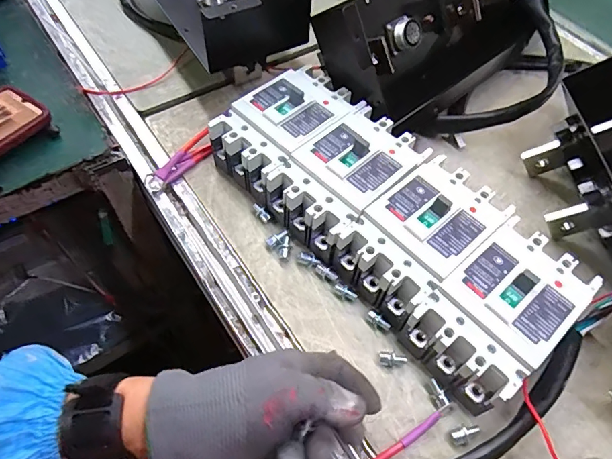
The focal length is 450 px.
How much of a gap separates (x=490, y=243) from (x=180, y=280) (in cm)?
54.4

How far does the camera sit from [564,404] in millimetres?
387

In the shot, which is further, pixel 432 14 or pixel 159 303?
pixel 159 303

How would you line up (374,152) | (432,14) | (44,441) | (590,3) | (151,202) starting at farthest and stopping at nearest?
(590,3) > (432,14) > (151,202) > (374,152) > (44,441)

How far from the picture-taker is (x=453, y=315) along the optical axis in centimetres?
36.0

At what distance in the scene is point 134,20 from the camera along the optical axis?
629mm

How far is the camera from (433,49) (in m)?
0.61

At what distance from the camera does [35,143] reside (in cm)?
47.3

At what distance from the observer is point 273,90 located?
0.48 m

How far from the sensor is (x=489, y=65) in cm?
56.8

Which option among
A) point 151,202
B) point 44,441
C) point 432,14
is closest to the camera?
point 44,441

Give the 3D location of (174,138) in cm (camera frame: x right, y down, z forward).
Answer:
(-15.4, -10.7, 52.5)

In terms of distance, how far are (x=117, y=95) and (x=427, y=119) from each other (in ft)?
1.25

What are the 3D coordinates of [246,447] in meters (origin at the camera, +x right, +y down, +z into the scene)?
(-0.037, 0.136, 0.279)

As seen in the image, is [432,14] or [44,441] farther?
[432,14]

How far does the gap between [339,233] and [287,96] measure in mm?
168

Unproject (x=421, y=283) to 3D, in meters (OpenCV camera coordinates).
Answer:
(0.096, 0.045, 0.373)

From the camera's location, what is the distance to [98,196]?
30.36 inches

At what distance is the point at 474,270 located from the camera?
1.226 ft

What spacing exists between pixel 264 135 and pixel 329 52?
0.479ft

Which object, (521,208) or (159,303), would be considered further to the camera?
(159,303)

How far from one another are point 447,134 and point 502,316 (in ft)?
0.85

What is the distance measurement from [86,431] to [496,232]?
1.146ft
